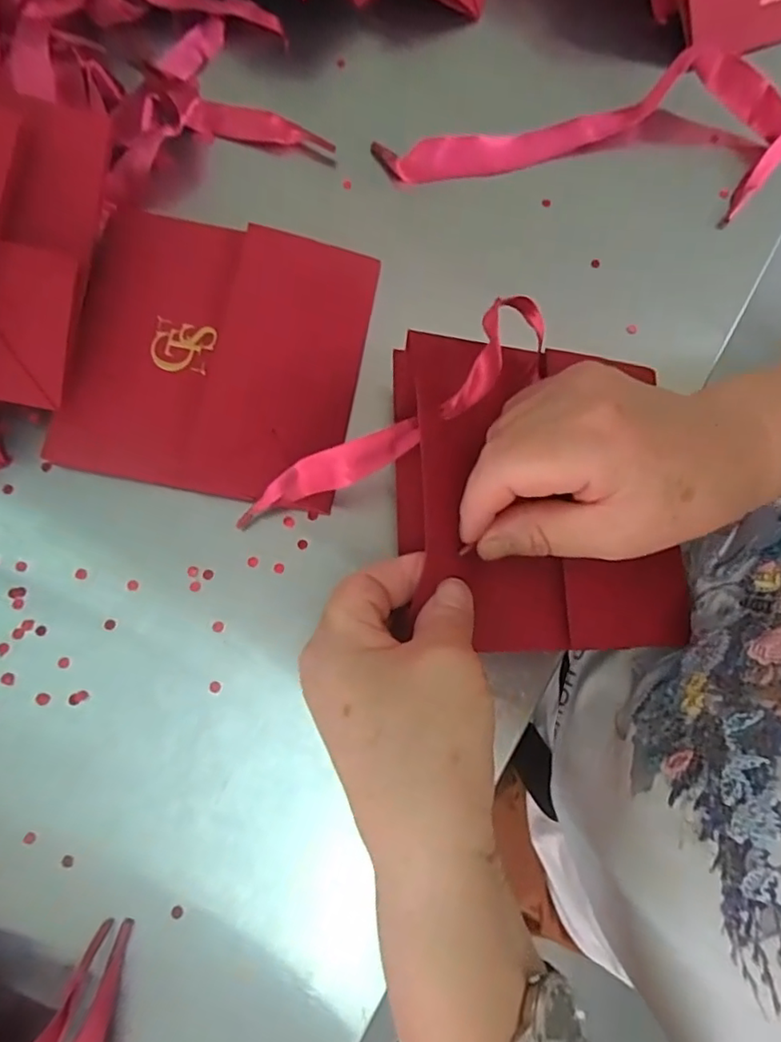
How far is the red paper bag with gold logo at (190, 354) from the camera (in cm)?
28.8
